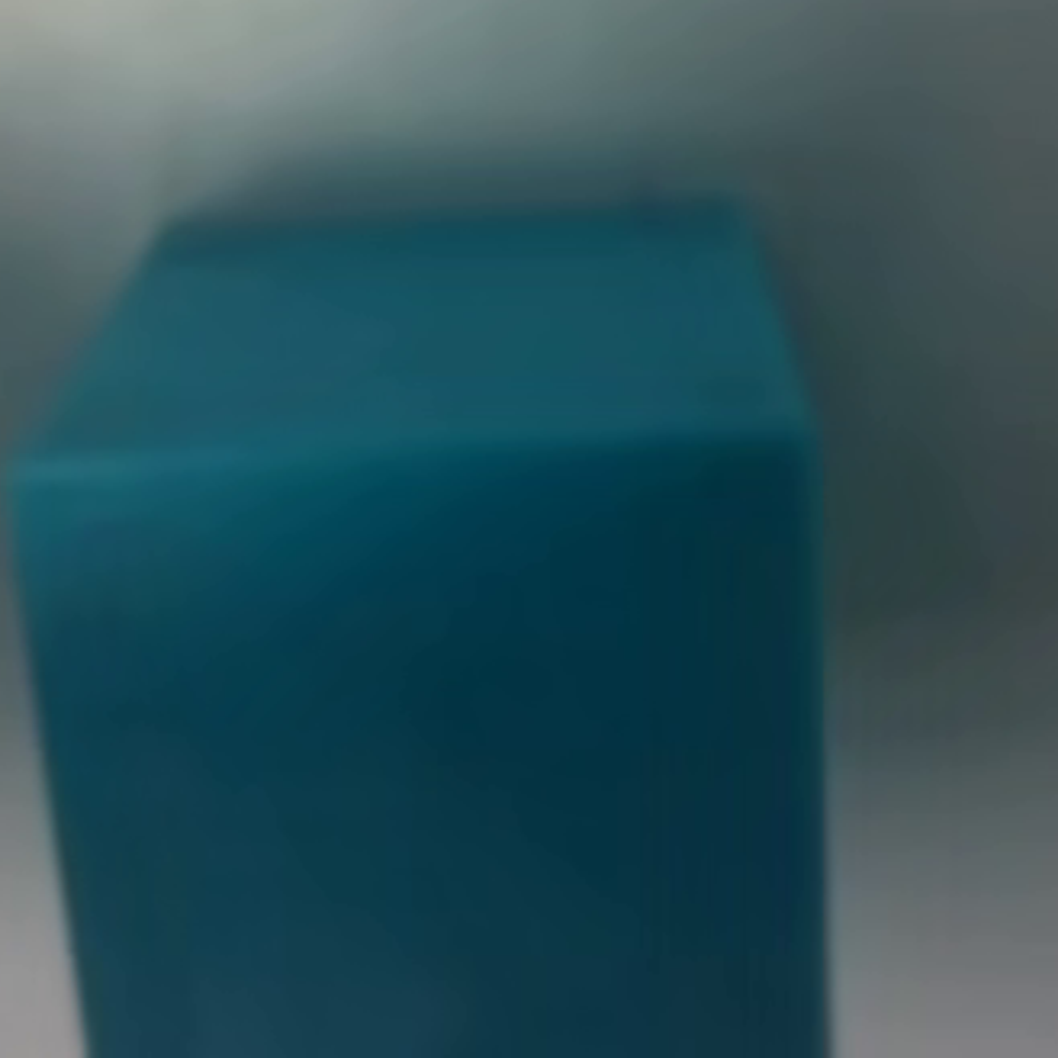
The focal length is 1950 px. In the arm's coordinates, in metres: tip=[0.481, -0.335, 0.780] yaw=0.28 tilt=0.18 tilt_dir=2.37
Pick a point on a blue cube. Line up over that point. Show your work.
Blue cube: at (429, 641)
Spot straight below the gripper: (459, 776)
Error right in the picture: about -0.001 m
Error up in the picture: about 0.016 m
Picture right, in the arm's axes = (cos(yaw), sin(yaw)) = (cos(0.28), sin(0.28)) = (0.961, 0.276)
Picture up, in the arm's axes = (-sin(yaw), cos(yaw)) = (-0.276, 0.961)
Move = error right * picture right + error up * picture up = -0.001 * (0.961, 0.276) + 0.016 * (-0.276, 0.961) = (-0.005, 0.015) m
Target = tip + move = (0.481, -0.335) + (-0.005, 0.015) = (0.476, -0.320) m
Distance to move = sqrt((-0.005)^2 + 0.015^2) = 0.016 m
Lined up before moving (within 0.02 m)? 0.016 < 0.02, so yes
